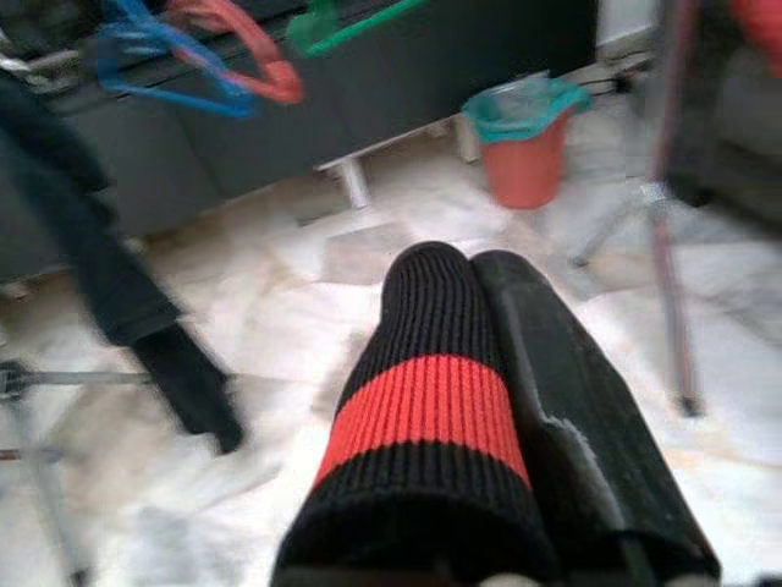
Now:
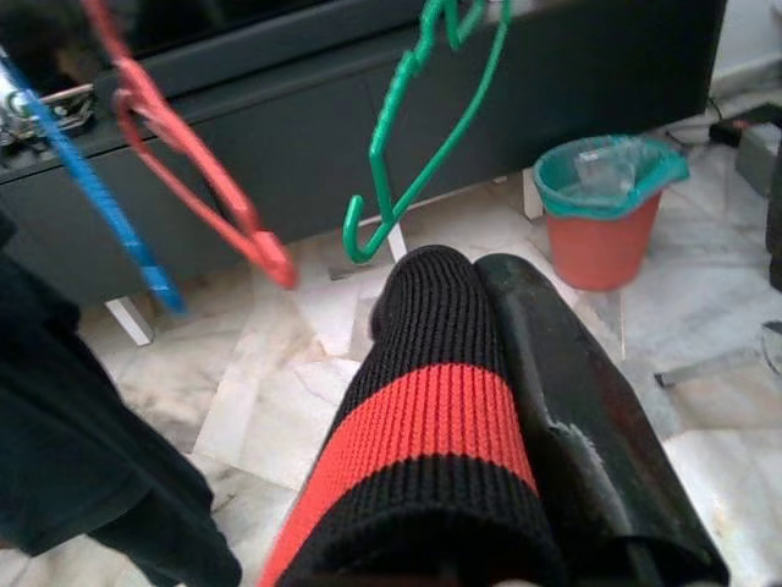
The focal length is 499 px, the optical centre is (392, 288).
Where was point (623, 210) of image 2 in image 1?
[537, 130]
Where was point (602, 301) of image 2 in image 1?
[532, 215]
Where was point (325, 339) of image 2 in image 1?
[301, 271]
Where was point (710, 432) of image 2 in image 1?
[615, 292]
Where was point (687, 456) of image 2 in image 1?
[599, 311]
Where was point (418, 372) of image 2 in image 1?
on the gripper
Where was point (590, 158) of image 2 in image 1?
[509, 89]
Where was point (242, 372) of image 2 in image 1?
[228, 305]
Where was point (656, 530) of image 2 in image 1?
on the gripper
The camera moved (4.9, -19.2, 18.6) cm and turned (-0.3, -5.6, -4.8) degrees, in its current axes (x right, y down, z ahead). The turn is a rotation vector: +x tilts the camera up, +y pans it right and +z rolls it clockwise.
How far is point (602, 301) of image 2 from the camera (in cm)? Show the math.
In image 1: (532, 215)
Lens distortion: small
With the camera's turn undone = (532, 215) rotated by (0.3, 5.6, 4.8) degrees = (592, 224)
Shift in y = 224 − 301 = -77 px
Pixels from centre = 224 − 288 = -64 px
Depth = (focal length × move down − pixels from centre × move ahead) ÷ shift = (499 × (-19.2) − (-64) × 18.6) ÷ (-77) = (-9580.8 − (-1190.4)) ÷ (-77) = -8390.4 ÷ (-77) = 109.0 cm
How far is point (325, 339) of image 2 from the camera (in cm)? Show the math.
In image 1: (301, 271)
Lens distortion: small
With the camera's turn undone = (301, 271) rotated by (0.3, 5.6, 4.8) degrees = (352, 263)
Shift in y = 263 − 339 = -76 px
Pixels from centre = 263 − 288 = -25 px
Depth = (focal length × move down − pixels from centre × move ahead) ÷ shift = (499 × (-19.2) − (-25) × 18.6) ÷ (-76) = (-9580.8 − (-465)) ÷ (-76) = -9115.8 ÷ (-76) = 119.9 cm
